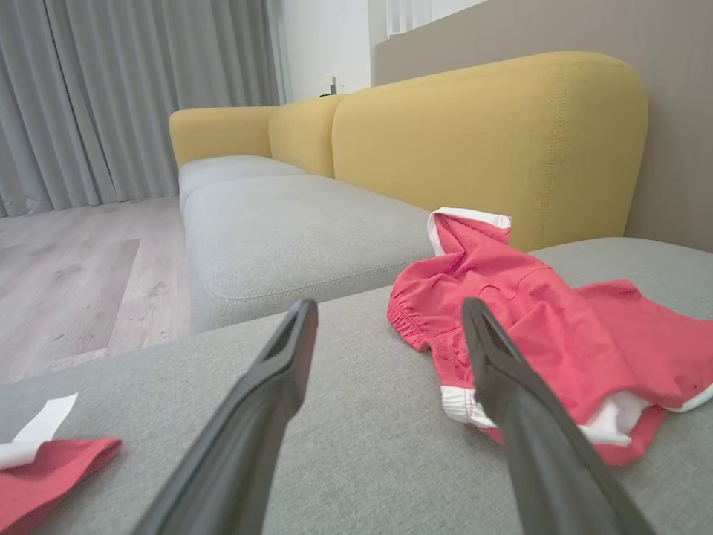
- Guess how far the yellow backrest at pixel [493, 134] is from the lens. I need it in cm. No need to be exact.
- ~72 cm
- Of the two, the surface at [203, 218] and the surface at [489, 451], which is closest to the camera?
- The surface at [489, 451]
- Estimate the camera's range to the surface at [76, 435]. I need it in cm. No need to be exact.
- ~24 cm
